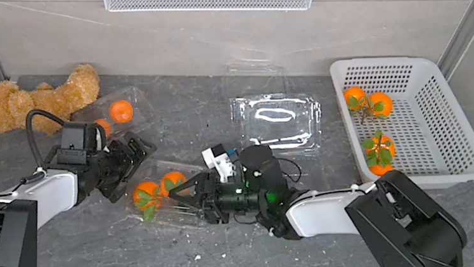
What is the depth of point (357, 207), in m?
0.565
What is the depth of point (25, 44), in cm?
118.8
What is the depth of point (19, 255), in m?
0.492
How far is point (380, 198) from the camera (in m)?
0.604
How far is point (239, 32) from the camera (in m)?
1.161
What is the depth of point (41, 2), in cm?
108.7
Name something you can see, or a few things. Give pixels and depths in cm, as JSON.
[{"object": "white plastic basket", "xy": [426, 120], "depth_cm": 111.9}]
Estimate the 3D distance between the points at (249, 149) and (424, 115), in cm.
55.5
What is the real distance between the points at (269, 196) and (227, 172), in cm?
13.1
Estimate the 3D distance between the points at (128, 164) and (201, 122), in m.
0.320
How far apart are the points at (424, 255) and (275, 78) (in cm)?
75.2
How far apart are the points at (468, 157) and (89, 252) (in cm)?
81.5
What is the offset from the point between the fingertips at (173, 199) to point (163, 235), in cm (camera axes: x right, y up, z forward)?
-2.3, -8.2, 4.2
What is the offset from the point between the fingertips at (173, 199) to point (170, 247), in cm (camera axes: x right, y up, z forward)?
-0.7, -10.2, 2.5
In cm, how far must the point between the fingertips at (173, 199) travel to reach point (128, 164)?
11.7
